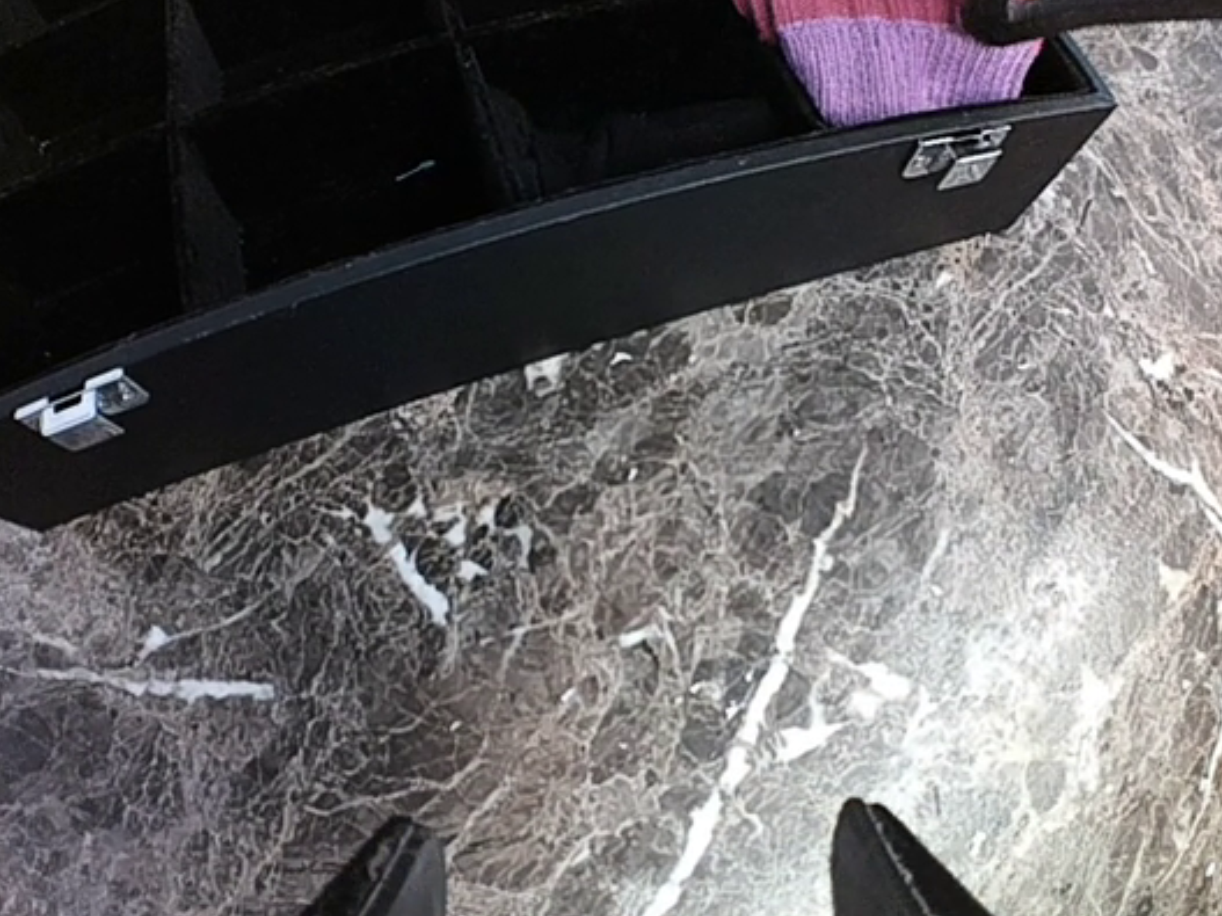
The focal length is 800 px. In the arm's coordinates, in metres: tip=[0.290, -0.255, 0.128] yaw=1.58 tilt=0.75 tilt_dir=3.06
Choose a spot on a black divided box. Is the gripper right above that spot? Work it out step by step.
Black divided box: pixel (293, 154)
Where the gripper would land: (597, 766)
Error right in the image: about -0.093 m
Error up in the image: about 0.173 m
Image right, in the arm's axes = (cos(yaw), sin(yaw)) = (cos(1.58), sin(1.58)) = (-0.009, 1.000)
Image up, in the arm's axes = (-sin(yaw), cos(yaw)) = (-1.000, -0.009)
Move = error right * image right + error up * image up = -0.093 * (-0.009, 1.000) + 0.173 * (-1.000, -0.009) = (-0.172, -0.095) m
New position = tip + move = (0.290, -0.255) + (-0.172, -0.095) = (0.118, -0.350) m
Distance to move = sqrt((-0.172)^2 + (-0.095)^2) = 0.196 m
Lined up (within 0.02 m)? 0.196 >= 0.02, so no
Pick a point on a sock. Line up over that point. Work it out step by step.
Sock: pixel (863, 22)
Where the gripper would land: (597, 766)
Error right in the image: about 0.071 m
Error up in the image: about 0.187 m
Image right, in the arm's axes = (cos(yaw), sin(yaw)) = (cos(1.58), sin(1.58)) = (-0.009, 1.000)
Image up, in the arm's axes = (-sin(yaw), cos(yaw)) = (-1.000, -0.009)
Move = error right * image right + error up * image up = 0.071 * (-0.009, 1.000) + 0.187 * (-1.000, -0.009) = (-0.188, 0.069) m
New position = tip + move = (0.290, -0.255) + (-0.188, 0.069) = (0.102, -0.186) m
Distance to move = sqrt((-0.188)^2 + 0.069^2) = 0.200 m
Lined up before moving (within 0.02 m)? 0.200 >= 0.02, so no
